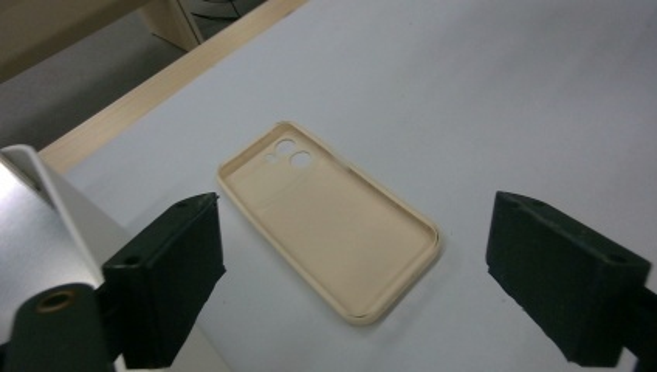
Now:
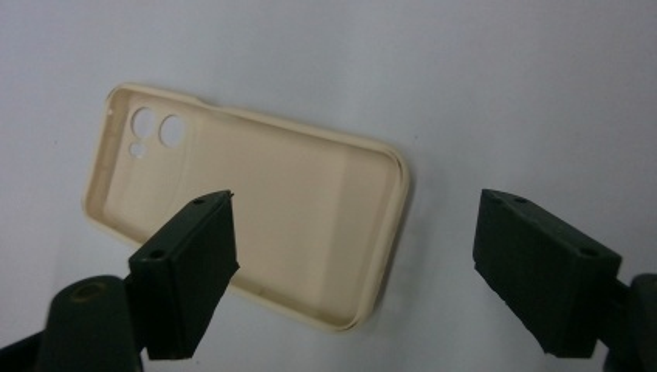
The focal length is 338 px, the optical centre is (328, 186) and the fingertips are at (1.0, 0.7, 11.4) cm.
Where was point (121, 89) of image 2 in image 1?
[287, 123]
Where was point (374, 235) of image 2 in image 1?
[400, 273]
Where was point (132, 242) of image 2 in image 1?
[238, 204]
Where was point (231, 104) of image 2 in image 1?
[350, 162]
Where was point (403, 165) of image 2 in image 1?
[439, 240]
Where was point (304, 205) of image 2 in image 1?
[361, 236]
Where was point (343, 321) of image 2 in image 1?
[352, 314]
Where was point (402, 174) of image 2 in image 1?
[436, 245]
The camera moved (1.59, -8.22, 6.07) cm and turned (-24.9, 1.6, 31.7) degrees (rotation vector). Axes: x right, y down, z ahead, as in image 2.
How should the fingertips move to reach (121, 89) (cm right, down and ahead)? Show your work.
Match in image 1: (287, 123)
Lens distortion: small
With the camera's turn undone = (287, 123) rotated by (24.9, -1.6, -31.7) degrees = (193, -3)
Disparity in y = -3 - 89 = -92 px
Pixels from centre = -3 - 186 = -189 px
Depth = (focal length × move down - pixels from centre × move ahead) / disparity = (338 × (-8.22) - (-189) × 6.07) / (-92) = (-2778.36 - (-1147.23)) / (-92) = -1631.13 / (-92) = 17.7 cm
Right of the camera = (x - centre x) × depth / focal length = (121 - 328) × 17.7 / 338 = -10.8 cm
Down from the camera = (y - centre y) × depth / focal length = (89 - 186) × 17.7 / 338 = -5.1 cm
From the fingertips = (right, down, depth) - fingertips = (-10.8, -5.1, 17.7) - (1.0, 0.7, 11.4) = (-11.8, -5.8, 6.3) cm
Would the fingertips close on that exact spot? no
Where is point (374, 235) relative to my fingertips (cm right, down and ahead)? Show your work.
Match in image 1: (400, 273)
Lens distortion: small
With the camera's turn undone = (400, 273) rotated by (24.9, -1.6, -31.7) degrees = (386, 82)
Disparity in y = 82 - 235 = -153 px
Pixels from centre = 82 - 186 = -104 px
Depth = (focal length × move down - pixels from centre × move ahead) / disparity = (338 × (-8.22) - (-104) × 6.07) / (-153) = (-2778.36 - (-631.28)) / (-153) = -2147.08 / (-153) = 14.0 cm
Right of the camera = (x - centre x) × depth / focal length = (374 - 328) × 14.0 / 338 = 1.9 cm
Down from the camera = (y - centre y) × depth / focal length = (235 - 186) × 14.0 / 338 = 2.0 cm
From the fingertips = (right, down, depth) - fingertips = (1.9, 2.0, 14.0) - (1.0, 0.7, 11.4) = (0.9, 1.3, 2.6) cm
Would the fingertips close on that exact spot? no
